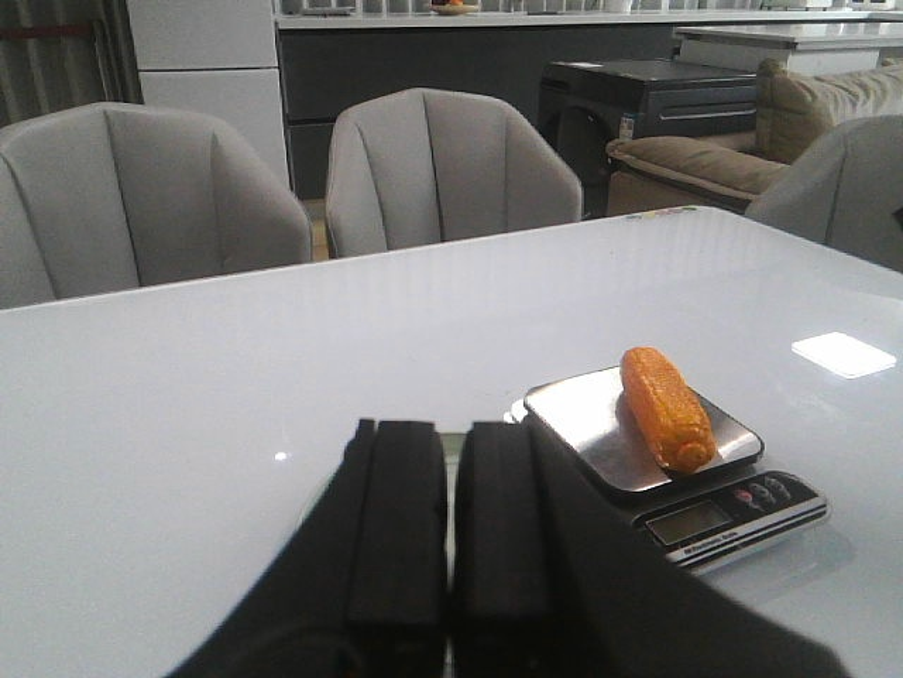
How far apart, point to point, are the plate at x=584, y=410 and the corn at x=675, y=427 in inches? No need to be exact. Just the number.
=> 4
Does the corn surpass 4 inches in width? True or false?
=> false
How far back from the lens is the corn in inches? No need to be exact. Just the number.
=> 18
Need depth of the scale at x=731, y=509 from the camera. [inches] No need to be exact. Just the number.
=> 18
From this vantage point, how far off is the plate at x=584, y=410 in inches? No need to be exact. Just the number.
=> 21
